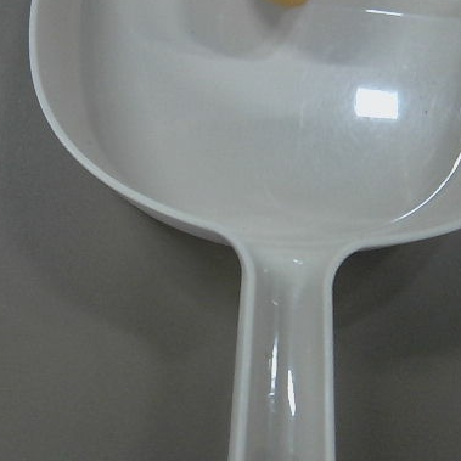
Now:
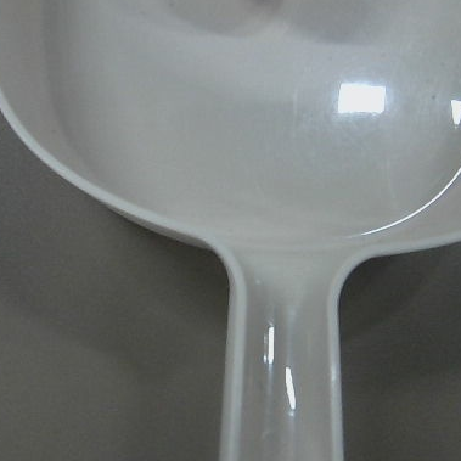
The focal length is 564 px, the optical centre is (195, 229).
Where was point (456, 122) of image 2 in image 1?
[446, 133]
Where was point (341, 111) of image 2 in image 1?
[342, 124]
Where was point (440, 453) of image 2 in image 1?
[433, 424]
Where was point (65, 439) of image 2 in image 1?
[99, 409]
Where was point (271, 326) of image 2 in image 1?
[278, 302]
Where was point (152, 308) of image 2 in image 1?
[175, 295]
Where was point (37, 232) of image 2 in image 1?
[75, 229]
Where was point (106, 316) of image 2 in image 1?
[135, 302]
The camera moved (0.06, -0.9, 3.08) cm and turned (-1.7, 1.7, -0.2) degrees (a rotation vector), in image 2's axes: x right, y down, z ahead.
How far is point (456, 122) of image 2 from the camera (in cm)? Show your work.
In image 1: (446, 133)
Lens distortion: small
With the camera's turn undone = (446, 133) rotated by (1.7, -1.7, 0.2) degrees = (428, 118)
Disparity in x = 428 - 456 = -28 px
Pixels from centre = 428 - 195 = 233 px
Depth = (focal length × move right - pixels from centre × move ahead) / disparity = (564 × 0.06 - 233 × 3.08) / (-28) = (33.84 - 717.64) / (-28) = -683.8 / (-28) = 24.4 cm
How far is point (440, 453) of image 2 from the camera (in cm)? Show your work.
In image 1: (433, 424)
Lens distortion: small
With the camera's turn undone = (433, 424) rotated by (1.7, -1.7, 0.2) degrees = (411, 404)
Disparity in y = 404 - 453 = -49 px
Pixels from centre = 404 - 229 = 175 px
Depth = (focal length × move down - pixels from centre × move ahead) / disparity = (564 × (-0.9) - 175 × 3.08) / (-49) = (-507.6 - 539) / (-49) = -1046.6 / (-49) = 21.4 cm
